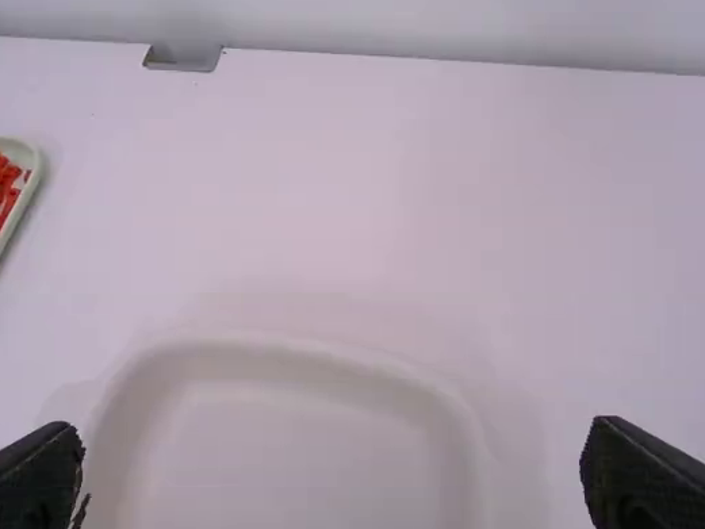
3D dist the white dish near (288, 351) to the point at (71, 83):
321 mm
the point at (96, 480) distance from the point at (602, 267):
308 mm
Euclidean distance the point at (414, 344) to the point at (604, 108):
242 mm
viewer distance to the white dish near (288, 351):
274 mm
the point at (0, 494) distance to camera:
72 mm
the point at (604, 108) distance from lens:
401 mm
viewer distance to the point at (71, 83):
428 mm
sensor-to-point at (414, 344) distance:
309 mm
